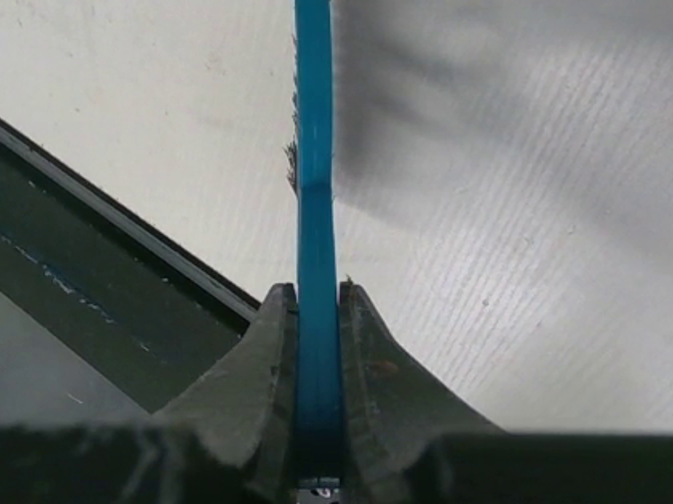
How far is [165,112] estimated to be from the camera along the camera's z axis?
304 millimetres

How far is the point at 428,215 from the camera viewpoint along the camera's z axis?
25.5 cm

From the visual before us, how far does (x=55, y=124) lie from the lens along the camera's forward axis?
35.3cm

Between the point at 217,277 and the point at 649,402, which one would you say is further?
the point at 217,277

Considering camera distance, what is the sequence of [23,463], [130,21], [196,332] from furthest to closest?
[196,332]
[130,21]
[23,463]

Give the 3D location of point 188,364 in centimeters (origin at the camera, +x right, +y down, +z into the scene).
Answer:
(-8.6, 6.5, 40.5)

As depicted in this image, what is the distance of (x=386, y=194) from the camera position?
0.854 feet

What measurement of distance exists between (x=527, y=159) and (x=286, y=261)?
128 millimetres

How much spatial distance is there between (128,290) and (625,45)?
30.2 cm

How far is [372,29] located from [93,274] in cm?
25.8

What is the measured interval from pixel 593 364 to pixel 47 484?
24.3cm

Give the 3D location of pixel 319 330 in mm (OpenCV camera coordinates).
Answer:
(-3, 13, 114)

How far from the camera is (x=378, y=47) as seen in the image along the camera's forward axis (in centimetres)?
23.0

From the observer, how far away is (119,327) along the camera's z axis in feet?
1.396

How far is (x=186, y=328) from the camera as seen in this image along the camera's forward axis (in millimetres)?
387

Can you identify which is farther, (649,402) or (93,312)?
(93,312)

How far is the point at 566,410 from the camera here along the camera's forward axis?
0.268m

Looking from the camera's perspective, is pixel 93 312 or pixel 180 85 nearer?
pixel 180 85

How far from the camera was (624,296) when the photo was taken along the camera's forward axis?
0.229 meters

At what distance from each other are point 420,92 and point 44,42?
0.200 m

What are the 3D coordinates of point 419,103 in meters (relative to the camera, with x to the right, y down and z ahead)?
(0.028, -0.051, 0.233)

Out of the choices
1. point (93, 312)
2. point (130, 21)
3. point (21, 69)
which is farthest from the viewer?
point (93, 312)
